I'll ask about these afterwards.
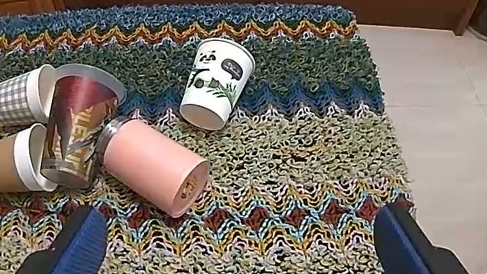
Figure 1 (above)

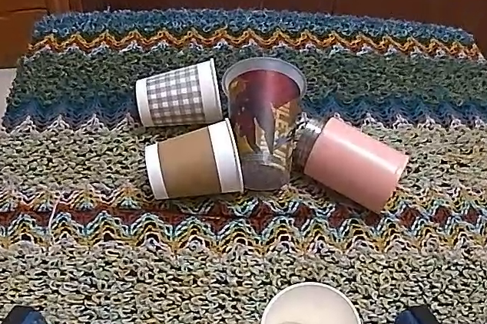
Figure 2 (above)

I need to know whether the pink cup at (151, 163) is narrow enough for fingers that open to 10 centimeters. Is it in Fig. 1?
yes

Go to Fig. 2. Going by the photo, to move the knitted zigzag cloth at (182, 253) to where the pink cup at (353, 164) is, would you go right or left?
right

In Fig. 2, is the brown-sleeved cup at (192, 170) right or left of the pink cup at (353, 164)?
left

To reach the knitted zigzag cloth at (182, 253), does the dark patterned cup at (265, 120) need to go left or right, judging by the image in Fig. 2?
left

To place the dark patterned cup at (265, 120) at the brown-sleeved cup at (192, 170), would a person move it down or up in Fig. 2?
down

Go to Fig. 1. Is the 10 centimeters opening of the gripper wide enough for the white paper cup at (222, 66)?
yes

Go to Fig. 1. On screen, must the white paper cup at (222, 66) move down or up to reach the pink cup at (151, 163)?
down

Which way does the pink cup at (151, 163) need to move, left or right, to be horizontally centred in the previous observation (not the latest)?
right

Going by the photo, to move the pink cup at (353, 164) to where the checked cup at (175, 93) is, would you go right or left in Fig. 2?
left

